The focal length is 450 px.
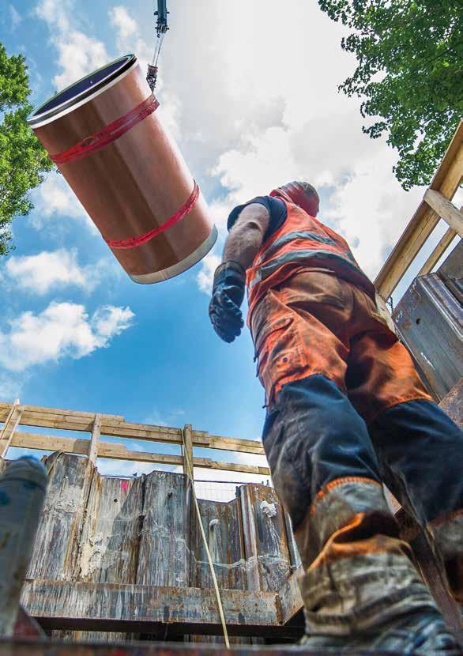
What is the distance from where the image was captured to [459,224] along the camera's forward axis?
392cm

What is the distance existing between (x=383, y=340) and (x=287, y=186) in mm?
1571

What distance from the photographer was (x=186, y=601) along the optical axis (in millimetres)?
2248

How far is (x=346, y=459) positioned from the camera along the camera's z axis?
1238 mm

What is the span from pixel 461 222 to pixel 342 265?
2409mm

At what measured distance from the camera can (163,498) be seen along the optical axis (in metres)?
4.58

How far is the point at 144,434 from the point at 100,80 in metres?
5.86

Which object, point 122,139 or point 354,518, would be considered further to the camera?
point 122,139

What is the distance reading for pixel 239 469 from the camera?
7797 millimetres

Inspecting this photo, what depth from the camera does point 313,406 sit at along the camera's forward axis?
1.40 m

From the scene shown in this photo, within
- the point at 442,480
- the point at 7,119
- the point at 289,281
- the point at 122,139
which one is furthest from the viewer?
the point at 7,119

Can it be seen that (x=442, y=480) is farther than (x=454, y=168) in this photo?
No

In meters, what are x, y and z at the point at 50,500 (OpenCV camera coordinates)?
(-1.71, 1.64, 4.30)

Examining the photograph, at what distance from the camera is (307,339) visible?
1656 millimetres

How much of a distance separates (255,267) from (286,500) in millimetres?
1214

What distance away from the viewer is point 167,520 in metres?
4.38

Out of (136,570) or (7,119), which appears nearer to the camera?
(136,570)

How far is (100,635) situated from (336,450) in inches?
102

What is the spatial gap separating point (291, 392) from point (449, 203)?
11.4 ft

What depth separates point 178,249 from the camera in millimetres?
2830

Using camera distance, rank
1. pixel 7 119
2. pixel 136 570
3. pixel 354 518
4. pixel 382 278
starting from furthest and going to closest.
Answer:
1. pixel 7 119
2. pixel 382 278
3. pixel 136 570
4. pixel 354 518

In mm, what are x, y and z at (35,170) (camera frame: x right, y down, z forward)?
(-5950, -4777, 13773)

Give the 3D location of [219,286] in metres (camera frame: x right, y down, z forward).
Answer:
(-0.06, -0.19, 2.10)
